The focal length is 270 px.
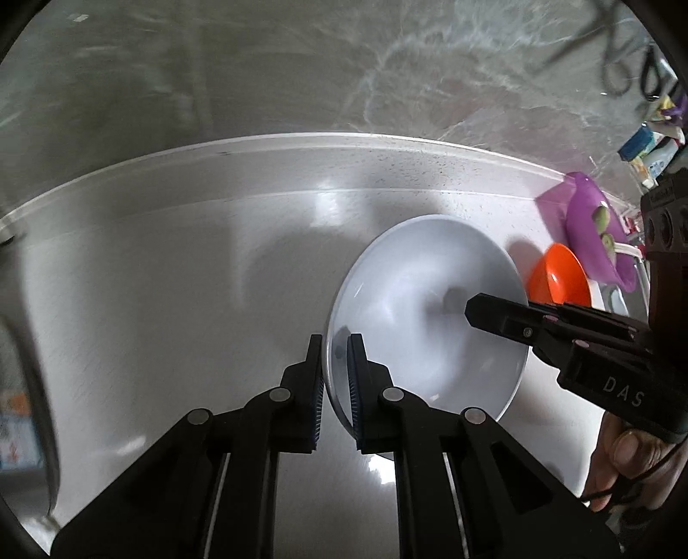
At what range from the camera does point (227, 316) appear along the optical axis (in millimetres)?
174

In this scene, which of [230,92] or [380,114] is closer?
[230,92]

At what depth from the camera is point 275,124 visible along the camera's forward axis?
0.496ft

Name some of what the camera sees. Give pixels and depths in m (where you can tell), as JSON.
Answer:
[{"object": "purple bowl", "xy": [593, 219]}, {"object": "orange bowl", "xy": [559, 275], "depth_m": 0.253}, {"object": "white dish rack", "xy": [628, 249]}, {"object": "white bowl", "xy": [413, 301], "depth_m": 0.134}, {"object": "white table", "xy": [171, 267], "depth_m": 0.178}]

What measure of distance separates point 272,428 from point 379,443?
0.03 meters

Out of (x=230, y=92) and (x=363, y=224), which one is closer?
(x=230, y=92)

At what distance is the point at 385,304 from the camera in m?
0.13

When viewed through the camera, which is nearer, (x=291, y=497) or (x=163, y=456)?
(x=163, y=456)

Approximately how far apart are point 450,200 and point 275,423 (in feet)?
0.86

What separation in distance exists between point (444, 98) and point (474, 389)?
7.59 inches

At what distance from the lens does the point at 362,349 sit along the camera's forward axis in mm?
100

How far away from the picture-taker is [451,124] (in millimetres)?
171

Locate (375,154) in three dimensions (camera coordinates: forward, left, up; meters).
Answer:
(0.184, -0.030, 0.091)

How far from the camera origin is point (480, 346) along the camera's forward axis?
134mm

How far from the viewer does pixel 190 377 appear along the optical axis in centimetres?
15.4

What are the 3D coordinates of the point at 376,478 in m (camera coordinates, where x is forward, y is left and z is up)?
(0.148, -0.029, -0.148)

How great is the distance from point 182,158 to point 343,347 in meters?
0.16

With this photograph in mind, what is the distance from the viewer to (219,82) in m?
0.11
